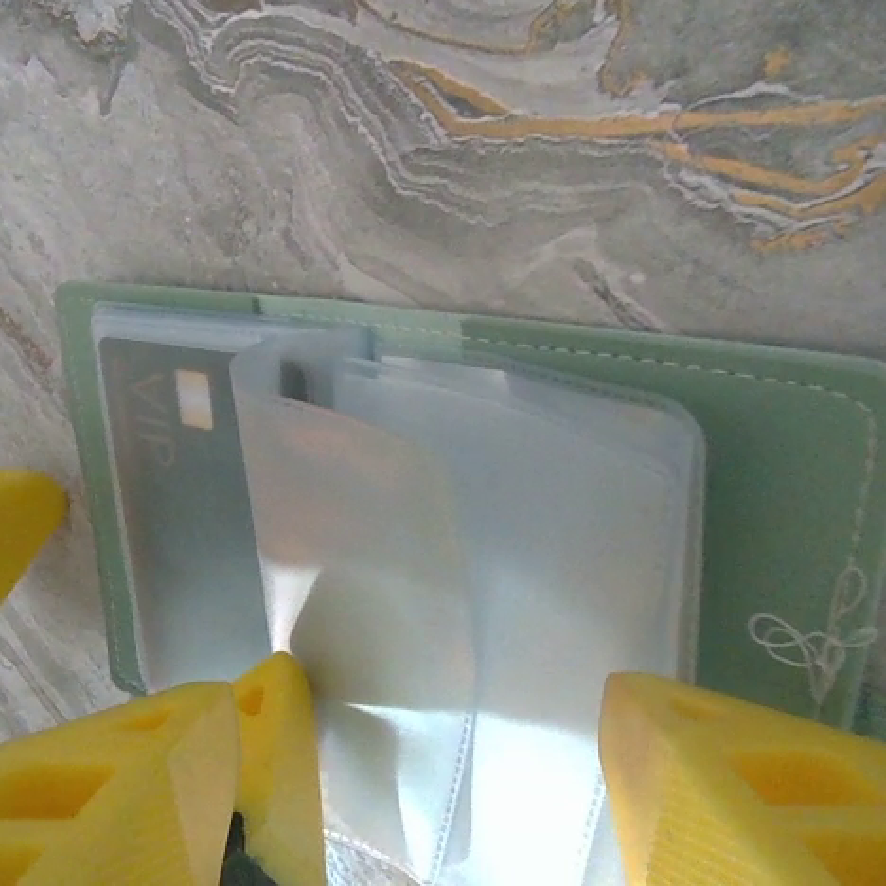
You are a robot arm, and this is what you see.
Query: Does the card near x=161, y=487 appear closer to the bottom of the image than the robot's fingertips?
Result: No.
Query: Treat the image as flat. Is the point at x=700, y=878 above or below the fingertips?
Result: Below.
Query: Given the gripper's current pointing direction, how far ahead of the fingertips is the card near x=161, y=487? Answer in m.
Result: Approximately 0.063 meters.
